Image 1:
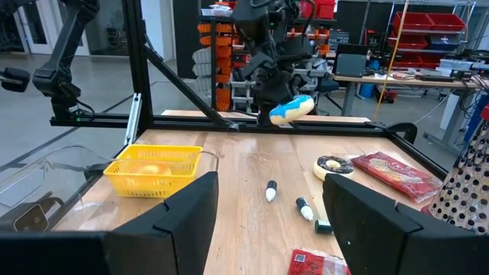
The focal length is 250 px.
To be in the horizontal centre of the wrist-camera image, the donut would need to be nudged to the left.
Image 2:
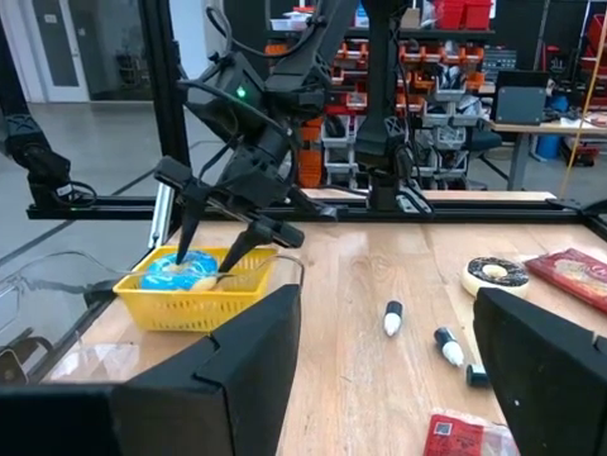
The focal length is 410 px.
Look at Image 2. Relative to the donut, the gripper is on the left.
